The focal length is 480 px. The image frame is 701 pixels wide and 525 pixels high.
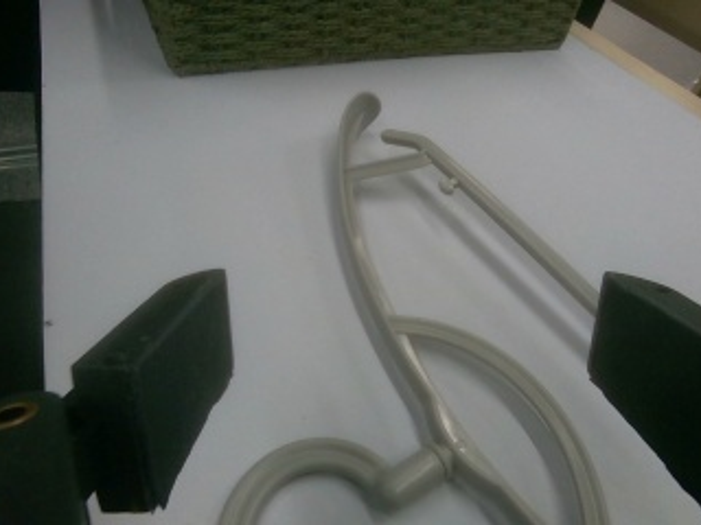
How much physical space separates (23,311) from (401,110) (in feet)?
0.870

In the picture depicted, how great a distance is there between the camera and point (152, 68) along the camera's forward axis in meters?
0.340

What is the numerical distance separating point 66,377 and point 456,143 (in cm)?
26.4

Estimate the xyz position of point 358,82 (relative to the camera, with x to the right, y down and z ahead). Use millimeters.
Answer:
(6, -140, 368)

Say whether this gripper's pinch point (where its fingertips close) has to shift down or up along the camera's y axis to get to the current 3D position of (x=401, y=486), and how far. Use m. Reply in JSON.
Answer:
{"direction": "down", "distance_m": 0.069}

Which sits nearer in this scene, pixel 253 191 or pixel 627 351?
pixel 627 351

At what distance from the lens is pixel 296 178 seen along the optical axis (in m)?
0.280

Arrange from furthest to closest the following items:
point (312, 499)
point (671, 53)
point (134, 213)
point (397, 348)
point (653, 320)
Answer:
point (671, 53) → point (134, 213) → point (397, 348) → point (312, 499) → point (653, 320)

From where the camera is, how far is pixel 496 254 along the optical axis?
257 mm

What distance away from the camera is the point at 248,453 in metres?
0.171

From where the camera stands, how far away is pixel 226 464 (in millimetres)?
168

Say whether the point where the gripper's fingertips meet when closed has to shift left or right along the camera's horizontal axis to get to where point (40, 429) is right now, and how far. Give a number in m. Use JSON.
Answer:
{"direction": "left", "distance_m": 0.053}

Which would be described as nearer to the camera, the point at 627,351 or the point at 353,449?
the point at 627,351

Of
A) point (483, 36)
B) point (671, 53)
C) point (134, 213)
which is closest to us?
point (134, 213)

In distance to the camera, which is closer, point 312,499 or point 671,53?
point 312,499

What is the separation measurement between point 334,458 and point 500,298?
118mm

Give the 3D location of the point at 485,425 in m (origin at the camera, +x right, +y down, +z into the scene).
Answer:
(0.054, 0.065, 0.188)

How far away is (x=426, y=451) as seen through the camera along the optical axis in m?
0.170

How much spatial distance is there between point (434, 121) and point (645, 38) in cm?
165.3

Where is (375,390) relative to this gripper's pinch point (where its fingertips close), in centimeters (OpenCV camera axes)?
(-0.3, 4.6, 8.1)

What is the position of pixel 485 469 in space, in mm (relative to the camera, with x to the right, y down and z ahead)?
(49, 74, 169)

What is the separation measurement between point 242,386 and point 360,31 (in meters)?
0.298

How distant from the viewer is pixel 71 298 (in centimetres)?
20.6

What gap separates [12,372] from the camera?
0.721 ft

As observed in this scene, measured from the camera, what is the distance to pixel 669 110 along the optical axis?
40.8 cm

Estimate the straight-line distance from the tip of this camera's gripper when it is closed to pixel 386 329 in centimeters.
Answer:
10.2

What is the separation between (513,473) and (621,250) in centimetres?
16.1
